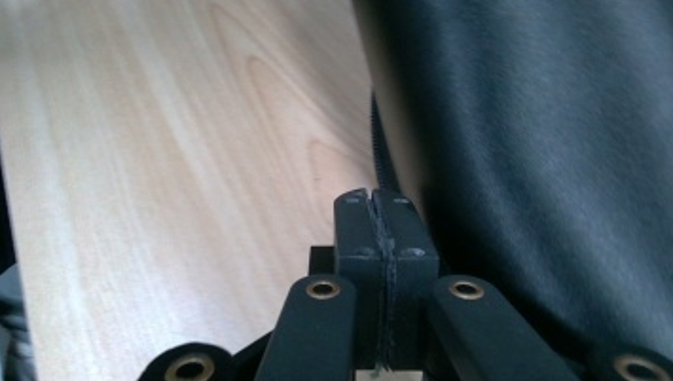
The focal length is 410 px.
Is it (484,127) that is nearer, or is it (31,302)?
(484,127)

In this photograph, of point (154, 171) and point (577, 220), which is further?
point (154, 171)

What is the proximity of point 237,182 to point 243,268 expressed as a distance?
0.035 m

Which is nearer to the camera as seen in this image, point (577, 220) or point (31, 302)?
point (577, 220)

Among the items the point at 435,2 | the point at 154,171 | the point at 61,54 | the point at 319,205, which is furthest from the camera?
the point at 61,54

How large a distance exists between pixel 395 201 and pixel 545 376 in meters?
0.051

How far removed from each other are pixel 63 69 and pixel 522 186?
0.237 metres

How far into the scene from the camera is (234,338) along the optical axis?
0.431 feet

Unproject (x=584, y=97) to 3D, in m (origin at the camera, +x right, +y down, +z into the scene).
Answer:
(0.048, -0.018, 0.079)

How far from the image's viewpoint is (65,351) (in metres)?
0.143

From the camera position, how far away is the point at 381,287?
0.077 meters

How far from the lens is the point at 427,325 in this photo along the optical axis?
0.075 meters

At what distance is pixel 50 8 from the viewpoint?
250mm

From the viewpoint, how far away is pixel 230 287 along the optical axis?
140 millimetres

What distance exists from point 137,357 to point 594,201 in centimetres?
14.0

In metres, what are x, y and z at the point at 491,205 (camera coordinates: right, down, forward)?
(0.031, 0.003, 0.081)

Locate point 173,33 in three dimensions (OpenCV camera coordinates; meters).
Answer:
(-0.083, -0.080, 0.211)

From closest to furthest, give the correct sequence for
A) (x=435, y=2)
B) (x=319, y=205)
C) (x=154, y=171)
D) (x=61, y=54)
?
(x=435, y=2)
(x=319, y=205)
(x=154, y=171)
(x=61, y=54)

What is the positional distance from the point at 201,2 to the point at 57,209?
0.408ft

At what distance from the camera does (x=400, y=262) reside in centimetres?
7.5

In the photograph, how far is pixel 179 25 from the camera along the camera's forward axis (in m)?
0.213

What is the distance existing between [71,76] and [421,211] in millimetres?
208

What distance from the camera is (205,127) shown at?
0.176m
